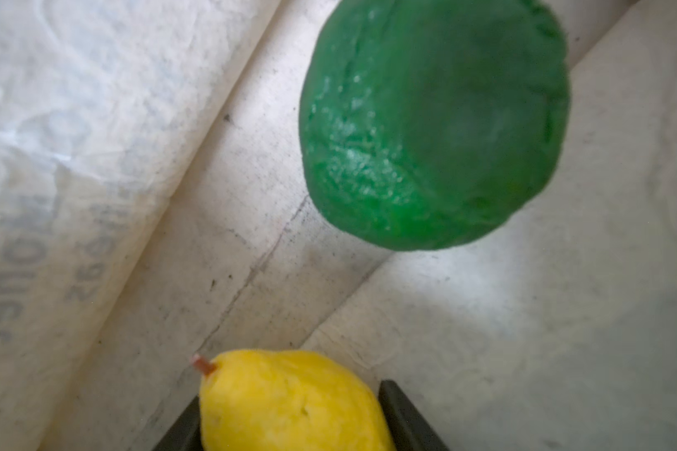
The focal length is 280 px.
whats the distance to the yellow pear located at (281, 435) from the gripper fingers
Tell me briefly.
Straight-line range from the fingertips to the yellow pear located at (281, 435): 34 mm.
